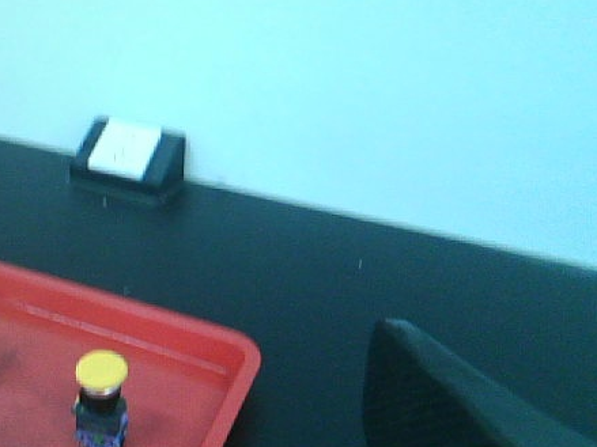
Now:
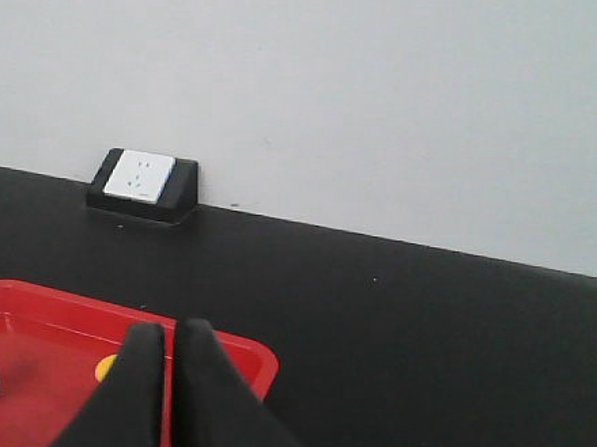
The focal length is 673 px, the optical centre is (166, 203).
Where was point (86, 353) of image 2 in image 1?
[68, 343]
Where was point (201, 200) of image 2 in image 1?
[188, 176]
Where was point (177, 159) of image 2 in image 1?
[164, 132]
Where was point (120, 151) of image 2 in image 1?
[105, 119]
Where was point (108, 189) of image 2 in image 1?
[92, 162]
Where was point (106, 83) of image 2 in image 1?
[92, 50]
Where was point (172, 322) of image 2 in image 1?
[156, 312]
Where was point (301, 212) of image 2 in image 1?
[289, 190]
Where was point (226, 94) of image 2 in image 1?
[216, 66]
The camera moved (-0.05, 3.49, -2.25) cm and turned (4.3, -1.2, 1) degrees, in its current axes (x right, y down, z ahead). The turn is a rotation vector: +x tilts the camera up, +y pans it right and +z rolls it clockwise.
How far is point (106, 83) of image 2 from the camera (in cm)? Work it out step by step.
Same point in image 1: (92, 50)
Lens distortion: small
Corrected for the turn = (92, 50) rotated by (-4.3, 1.2, -1) degrees = (105, 104)
Disparity in y = 104 − 83 = 21 px
Pixels from centre = 104 − 203 = -99 px
Depth = (focal length × move down − pixels from centre × move ahead) / disparity = (673 × 3.49 − (-99) × (-2.25)) / 21 = (2348.77 − 222.75) / 21 = 2126.02 / 21 = 101.2 cm
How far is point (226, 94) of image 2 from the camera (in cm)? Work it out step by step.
Same point in image 1: (216, 66)
Lens distortion: small
Corrected for the turn = (216, 66) rotated by (-4.3, 1.2, -1) degrees = (228, 117)
Disparity in y = 117 − 94 = 23 px
Pixels from centre = 117 − 203 = -86 px
Depth = (focal length × move down − pixels from centre × move ahead) / disparity = (673 × 3.49 − (-86) × (-2.25)) / 23 = (2348.77 − 193.5) / 23 = 2155.27 / 23 = 93.7 cm
